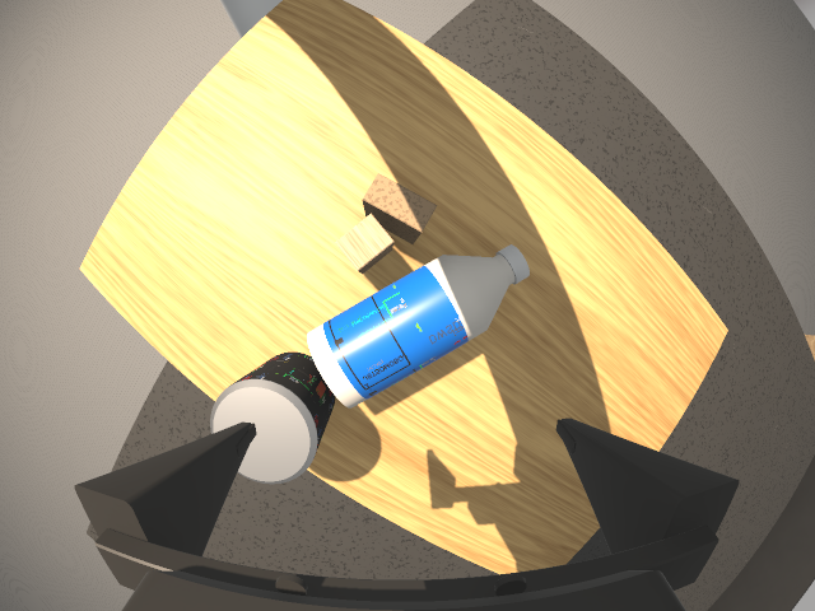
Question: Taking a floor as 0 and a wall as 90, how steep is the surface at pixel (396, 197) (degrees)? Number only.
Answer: 0

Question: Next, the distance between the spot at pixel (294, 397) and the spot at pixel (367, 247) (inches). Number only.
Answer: 4.4

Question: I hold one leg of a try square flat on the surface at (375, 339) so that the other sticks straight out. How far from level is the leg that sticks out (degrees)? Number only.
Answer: 78

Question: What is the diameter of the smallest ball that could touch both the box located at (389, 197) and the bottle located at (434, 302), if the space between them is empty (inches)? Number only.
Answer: 0.8

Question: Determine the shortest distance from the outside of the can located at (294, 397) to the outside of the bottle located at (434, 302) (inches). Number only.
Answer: 0.4

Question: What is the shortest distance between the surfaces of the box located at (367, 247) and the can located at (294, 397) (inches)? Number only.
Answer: 3.3

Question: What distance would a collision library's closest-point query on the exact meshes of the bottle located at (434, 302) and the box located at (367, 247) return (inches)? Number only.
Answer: 0.8

